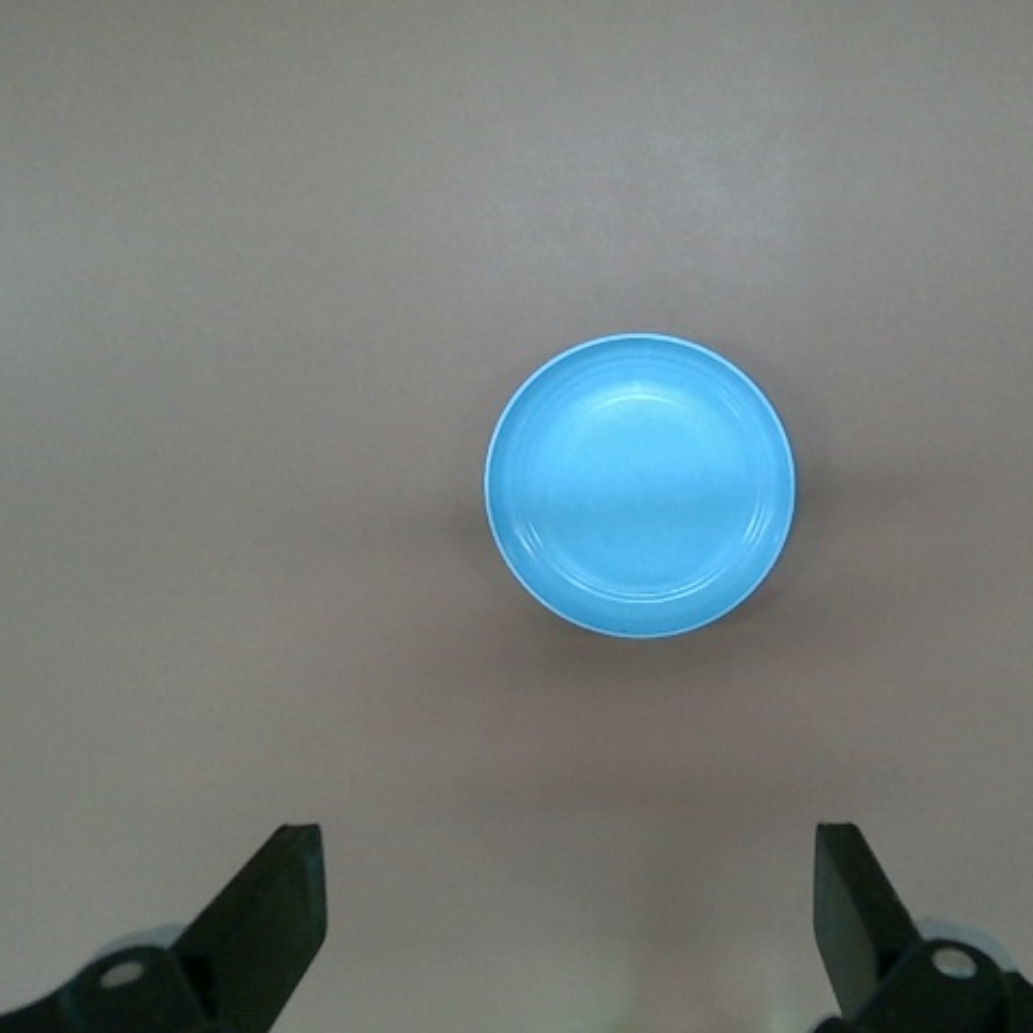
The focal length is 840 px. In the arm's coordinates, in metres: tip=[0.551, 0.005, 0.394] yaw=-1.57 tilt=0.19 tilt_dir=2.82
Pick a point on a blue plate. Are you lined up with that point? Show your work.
Blue plate: at (640, 474)
Going straight down, the gripper lands at: (643, 463)
Offset right in the picture ≈ -0.002 m
Offset up in the picture ≈ -0.008 m
Picture right, in the arm's axes = (cos(yaw), sin(yaw)) = (cos(-1.57), sin(-1.57)) = (0.001, -1.000)
Picture up, in the arm's axes = (-sin(yaw), cos(yaw)) = (1.000, 0.001)
Move = offset right * picture right + offset up * picture up = -0.002 * (0.001, -1.000) + (-0.008) * (1.000, 0.001) = (-0.008, 0.002) m
New position = tip + move = (0.551, 0.005) + (-0.008, 0.002) = (0.543, 0.007) m
Distance to move = sqrt((-0.008)^2 + 0.002^2) = 0.008 m
Lined up (within 0.02 m)? 0.008 < 0.02, so yes
